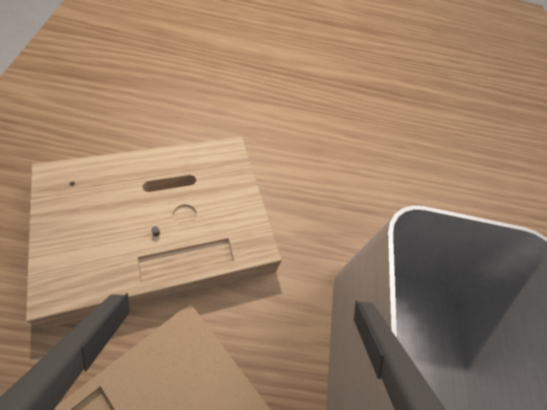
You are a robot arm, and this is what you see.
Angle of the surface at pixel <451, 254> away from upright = 0 deg
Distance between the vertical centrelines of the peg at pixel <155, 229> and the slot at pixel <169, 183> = 48 mm
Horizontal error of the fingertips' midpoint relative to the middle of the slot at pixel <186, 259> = 69 mm
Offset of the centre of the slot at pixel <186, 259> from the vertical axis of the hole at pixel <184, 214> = 39 mm
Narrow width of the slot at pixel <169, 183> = 11 mm
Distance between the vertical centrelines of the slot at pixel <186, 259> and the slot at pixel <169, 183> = 71 mm
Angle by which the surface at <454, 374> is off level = 0 deg
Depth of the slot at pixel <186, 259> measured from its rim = 5 mm
